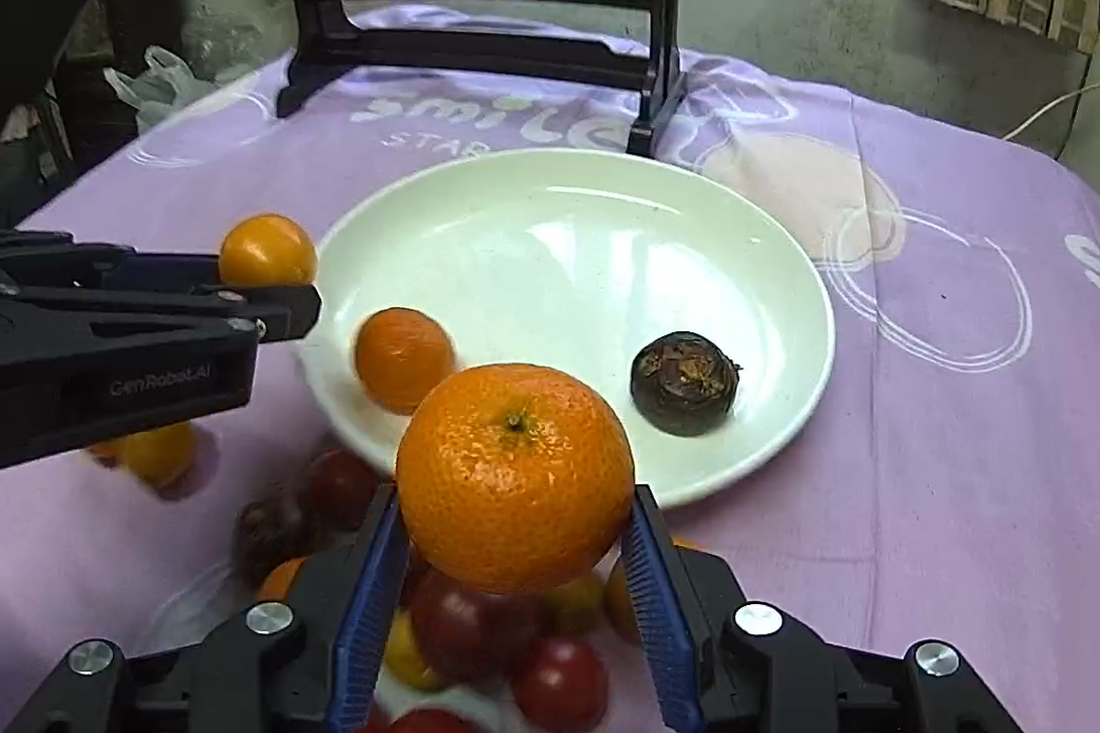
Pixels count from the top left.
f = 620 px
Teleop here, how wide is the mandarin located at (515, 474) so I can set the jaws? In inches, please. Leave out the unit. 1.6
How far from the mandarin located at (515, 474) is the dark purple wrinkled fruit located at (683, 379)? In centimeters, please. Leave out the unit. 16.3
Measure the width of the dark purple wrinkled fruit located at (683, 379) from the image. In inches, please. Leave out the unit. 1.8
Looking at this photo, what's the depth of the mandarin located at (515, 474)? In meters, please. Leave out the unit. 0.096
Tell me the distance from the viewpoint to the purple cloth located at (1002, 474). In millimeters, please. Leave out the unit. 222
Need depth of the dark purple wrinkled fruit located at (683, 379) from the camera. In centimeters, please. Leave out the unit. 24.4
